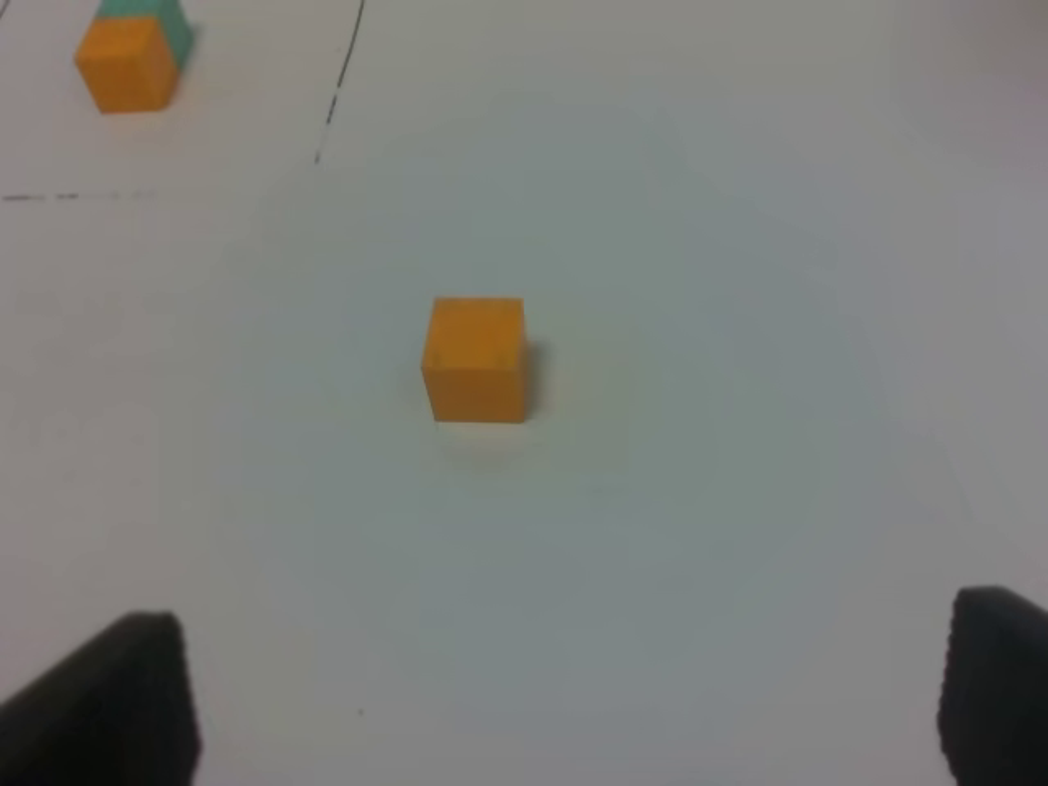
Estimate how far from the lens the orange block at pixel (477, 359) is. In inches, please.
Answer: Approx. 16.1in
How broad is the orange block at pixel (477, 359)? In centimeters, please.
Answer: Approx. 4.6cm
